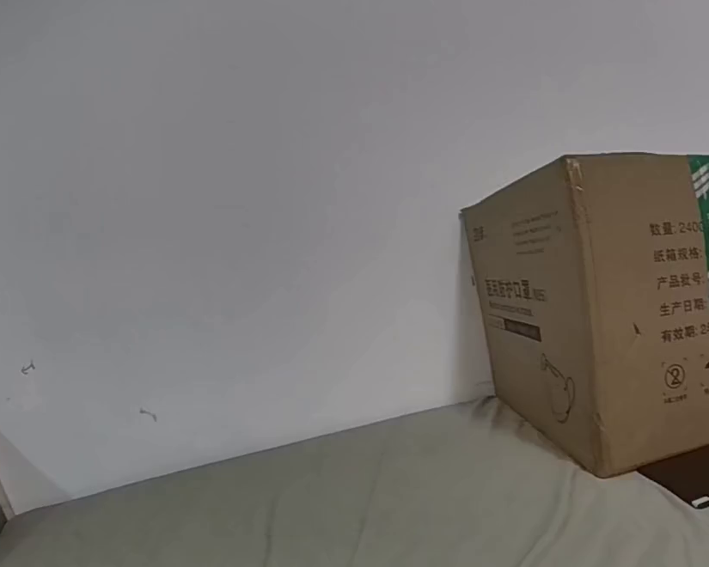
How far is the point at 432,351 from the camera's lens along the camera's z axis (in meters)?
1.25

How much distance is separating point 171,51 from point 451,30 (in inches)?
28.73

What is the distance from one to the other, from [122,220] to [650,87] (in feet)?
5.01

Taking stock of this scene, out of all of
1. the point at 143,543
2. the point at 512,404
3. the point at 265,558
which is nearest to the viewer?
the point at 265,558

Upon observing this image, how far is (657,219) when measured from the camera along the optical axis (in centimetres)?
64.1

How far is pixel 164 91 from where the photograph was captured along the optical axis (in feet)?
3.98

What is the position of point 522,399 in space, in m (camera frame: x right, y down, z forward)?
(0.365, 0.245, 1.000)

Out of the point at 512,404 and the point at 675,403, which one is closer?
the point at 675,403

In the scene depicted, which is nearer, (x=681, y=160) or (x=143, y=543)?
(x=681, y=160)

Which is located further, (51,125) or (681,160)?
(51,125)

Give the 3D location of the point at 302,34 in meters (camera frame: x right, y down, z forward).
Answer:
(-0.151, -0.668, 1.227)

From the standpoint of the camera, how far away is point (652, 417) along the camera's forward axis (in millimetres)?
645

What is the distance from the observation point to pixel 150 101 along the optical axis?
3.984 ft

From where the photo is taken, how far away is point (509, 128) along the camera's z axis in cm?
125.3

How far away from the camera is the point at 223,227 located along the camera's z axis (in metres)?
1.22

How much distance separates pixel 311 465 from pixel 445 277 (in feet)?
1.90

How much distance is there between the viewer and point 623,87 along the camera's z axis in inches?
49.80

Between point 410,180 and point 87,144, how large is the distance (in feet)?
2.83

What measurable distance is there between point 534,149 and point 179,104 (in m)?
0.93

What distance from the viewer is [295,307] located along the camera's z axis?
4.038ft

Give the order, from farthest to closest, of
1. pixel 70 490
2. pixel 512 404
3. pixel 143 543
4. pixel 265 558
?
pixel 70 490, pixel 512 404, pixel 143 543, pixel 265 558

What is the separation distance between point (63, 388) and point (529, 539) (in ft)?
4.06

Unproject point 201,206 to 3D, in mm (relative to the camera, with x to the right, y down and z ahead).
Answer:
(-385, -207, 1221)
